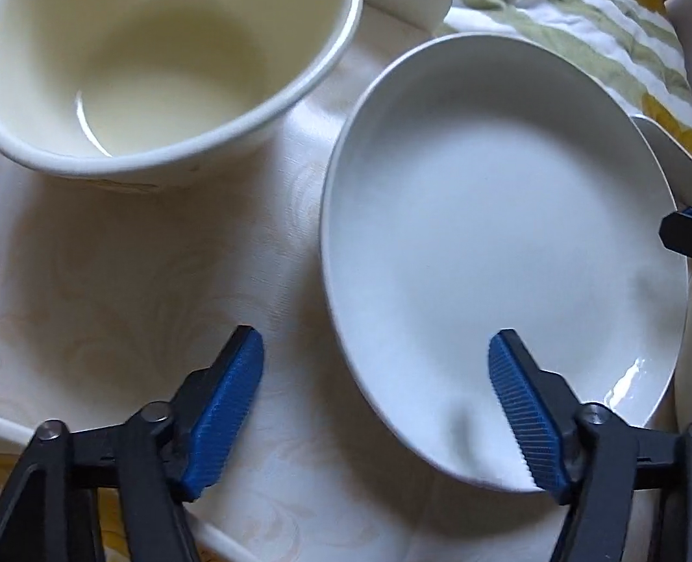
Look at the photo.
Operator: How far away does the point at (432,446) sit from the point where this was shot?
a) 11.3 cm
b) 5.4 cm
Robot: a
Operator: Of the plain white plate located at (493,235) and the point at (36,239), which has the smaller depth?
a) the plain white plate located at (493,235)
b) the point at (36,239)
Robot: b
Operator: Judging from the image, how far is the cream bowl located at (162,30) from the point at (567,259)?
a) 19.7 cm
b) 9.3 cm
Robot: a
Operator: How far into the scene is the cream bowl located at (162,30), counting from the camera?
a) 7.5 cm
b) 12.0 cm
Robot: b
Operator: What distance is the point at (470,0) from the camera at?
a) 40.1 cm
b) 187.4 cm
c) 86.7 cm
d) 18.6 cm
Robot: a
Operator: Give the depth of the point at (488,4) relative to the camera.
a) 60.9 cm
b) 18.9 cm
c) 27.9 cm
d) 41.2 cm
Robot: d
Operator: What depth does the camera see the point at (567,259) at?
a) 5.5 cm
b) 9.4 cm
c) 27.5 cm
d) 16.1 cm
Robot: d
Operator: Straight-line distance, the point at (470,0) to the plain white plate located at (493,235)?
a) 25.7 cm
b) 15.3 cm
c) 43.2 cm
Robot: c
